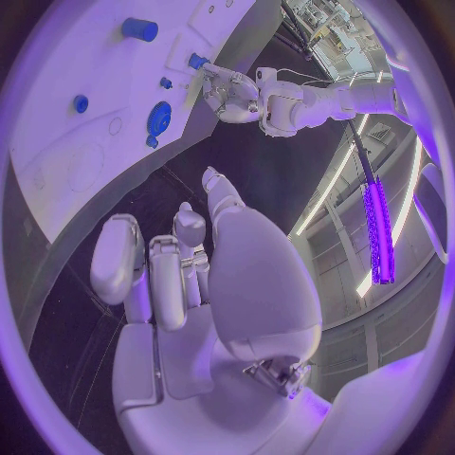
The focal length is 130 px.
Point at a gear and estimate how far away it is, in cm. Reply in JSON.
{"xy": [159, 118], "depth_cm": 18.4}
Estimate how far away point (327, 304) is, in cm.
183.1
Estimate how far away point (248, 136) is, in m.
0.951
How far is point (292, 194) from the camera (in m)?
1.119
